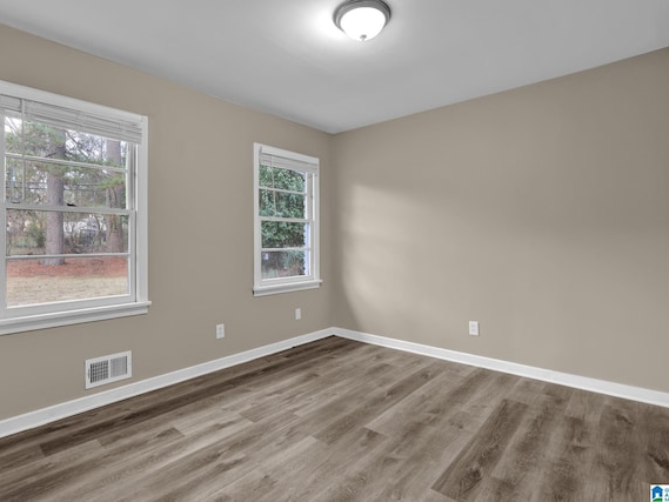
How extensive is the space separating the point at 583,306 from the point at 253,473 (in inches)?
111

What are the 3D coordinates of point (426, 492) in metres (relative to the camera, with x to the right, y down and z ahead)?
(0.44, 1.18, 1.81)

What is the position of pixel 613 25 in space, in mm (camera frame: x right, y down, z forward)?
(1785, -1450, 2437)

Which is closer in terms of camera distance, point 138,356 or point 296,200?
point 138,356

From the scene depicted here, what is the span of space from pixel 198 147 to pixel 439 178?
2.40 m

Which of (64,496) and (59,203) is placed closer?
(64,496)

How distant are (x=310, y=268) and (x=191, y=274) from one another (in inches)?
65.4

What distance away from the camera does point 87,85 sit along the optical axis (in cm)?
259

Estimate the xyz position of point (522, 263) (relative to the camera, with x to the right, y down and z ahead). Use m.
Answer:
(1.69, 0.12, 3.39)

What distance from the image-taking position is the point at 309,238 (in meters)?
4.54

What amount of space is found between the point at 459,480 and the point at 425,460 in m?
0.21

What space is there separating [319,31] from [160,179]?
5.59ft

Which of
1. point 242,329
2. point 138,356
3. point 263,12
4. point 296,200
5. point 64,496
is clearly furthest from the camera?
point 296,200

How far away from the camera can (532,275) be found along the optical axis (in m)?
3.34

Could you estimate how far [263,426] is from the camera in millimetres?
2407

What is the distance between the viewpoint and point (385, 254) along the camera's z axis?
4273 mm

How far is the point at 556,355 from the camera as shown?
127 inches

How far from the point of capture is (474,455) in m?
2.13

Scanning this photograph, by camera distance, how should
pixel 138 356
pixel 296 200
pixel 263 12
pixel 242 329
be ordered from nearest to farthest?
pixel 263 12 → pixel 138 356 → pixel 242 329 → pixel 296 200

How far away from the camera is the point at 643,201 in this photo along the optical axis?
2.85 metres

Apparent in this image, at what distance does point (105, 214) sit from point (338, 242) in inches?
106

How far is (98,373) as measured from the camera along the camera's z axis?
2636 mm
